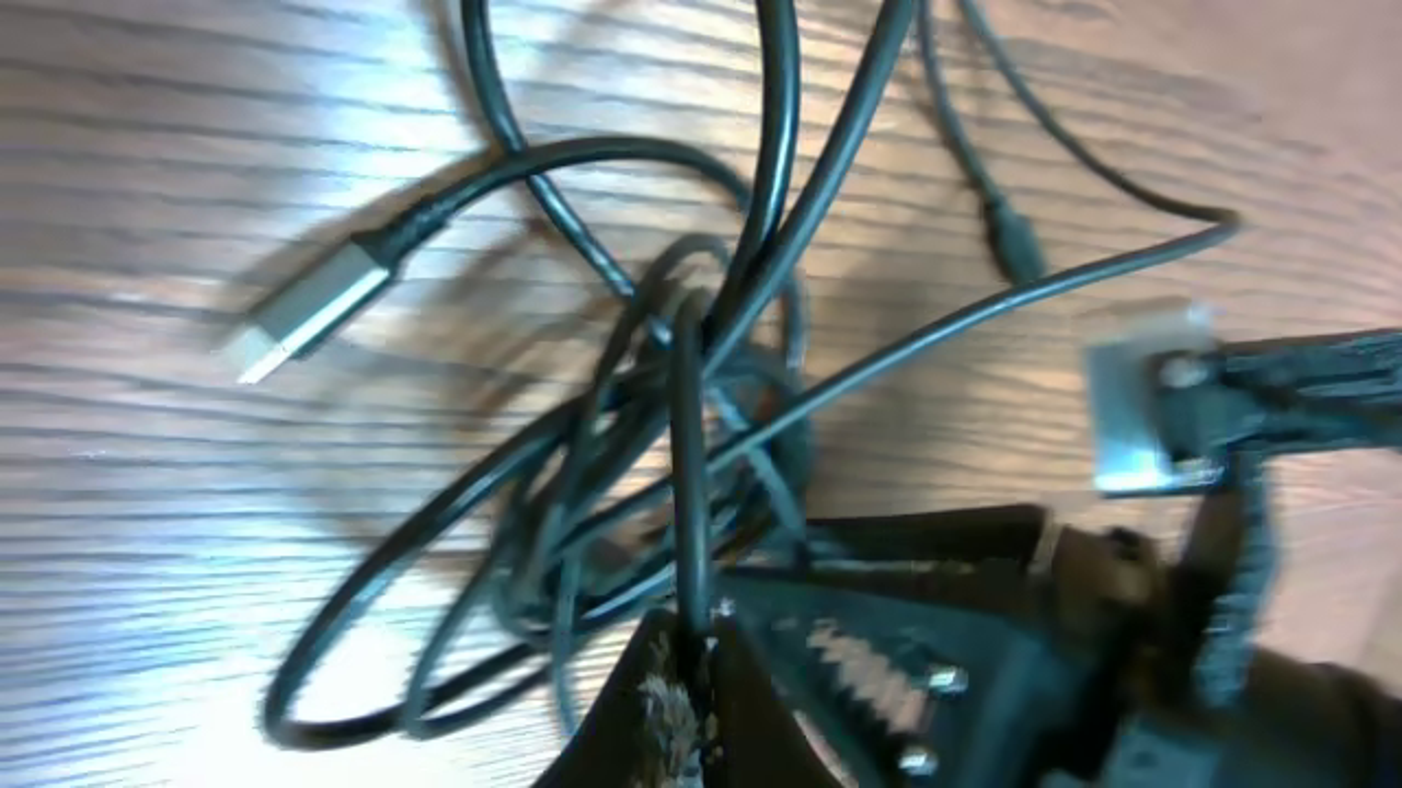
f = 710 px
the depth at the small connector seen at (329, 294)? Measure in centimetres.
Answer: 13.8
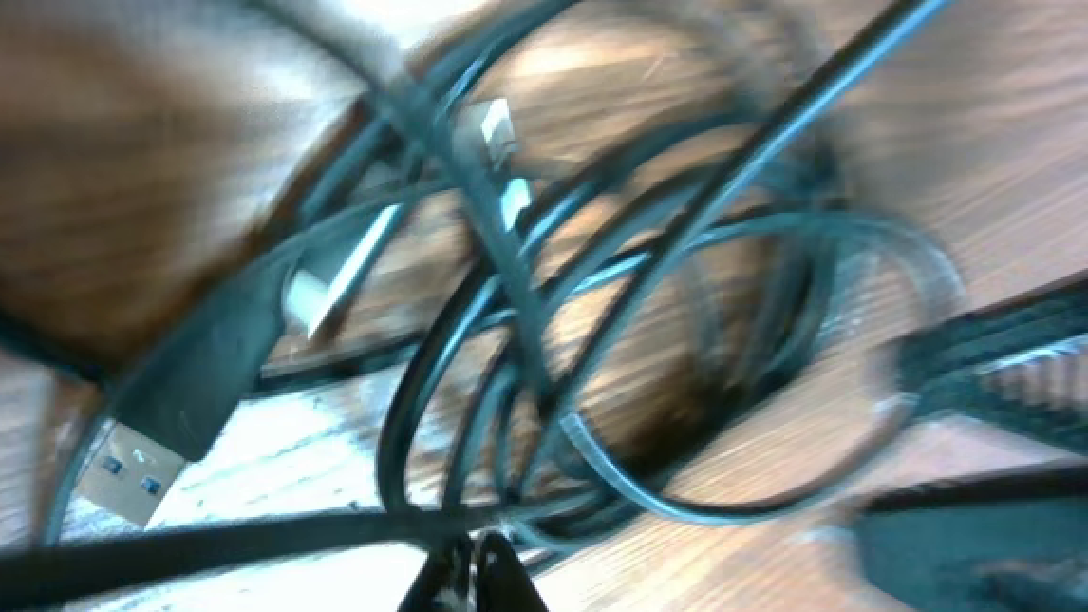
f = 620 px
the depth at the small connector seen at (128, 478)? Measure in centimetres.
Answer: 10.3
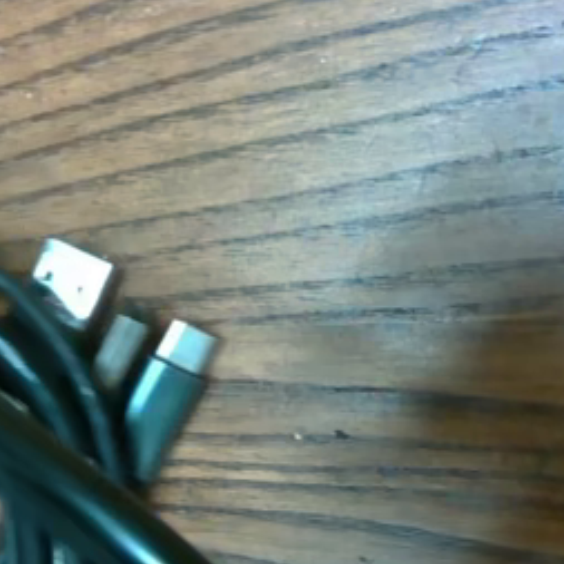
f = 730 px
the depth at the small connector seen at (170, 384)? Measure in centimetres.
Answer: 12.3
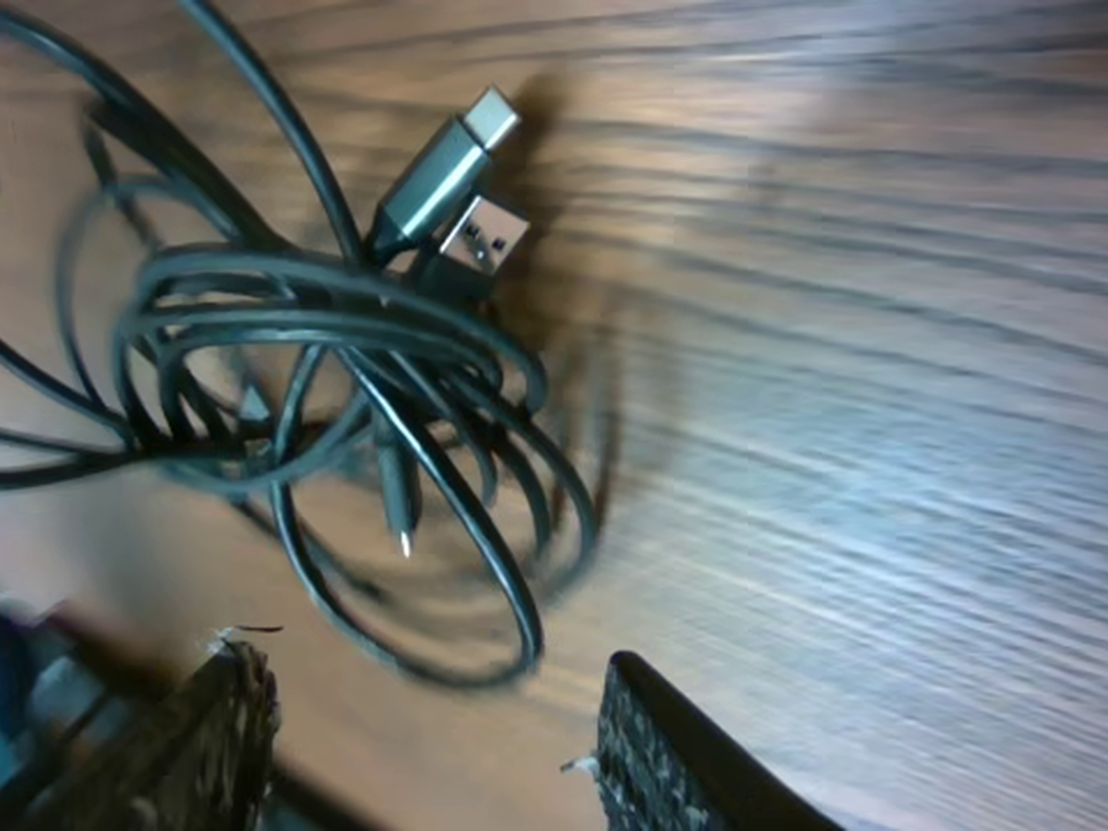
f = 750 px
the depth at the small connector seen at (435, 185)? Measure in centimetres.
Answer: 13.9
